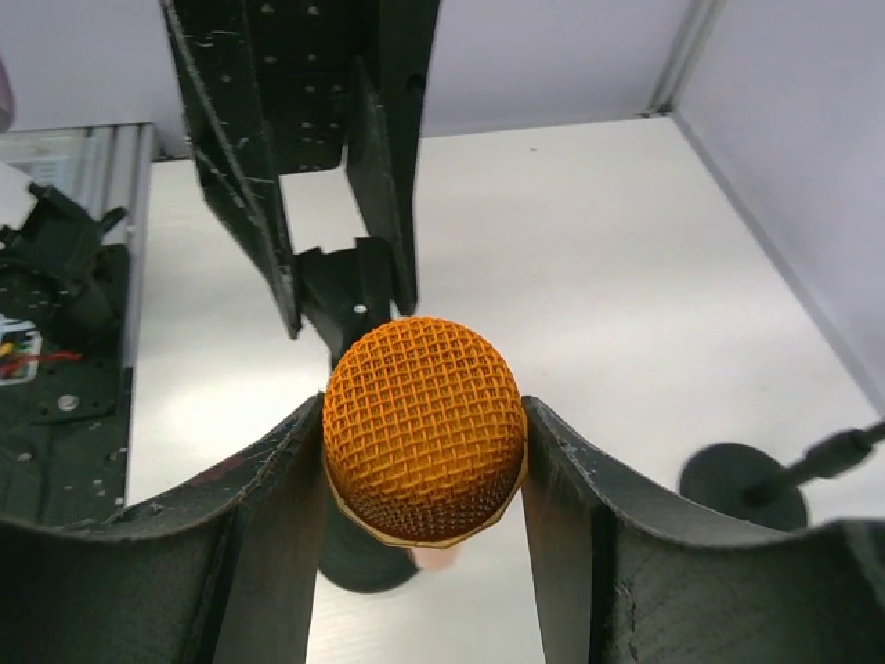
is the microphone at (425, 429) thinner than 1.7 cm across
No.

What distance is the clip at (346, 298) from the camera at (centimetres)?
Around 18.6 cm.

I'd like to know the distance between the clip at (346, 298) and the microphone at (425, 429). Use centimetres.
Around 9.4 cm.

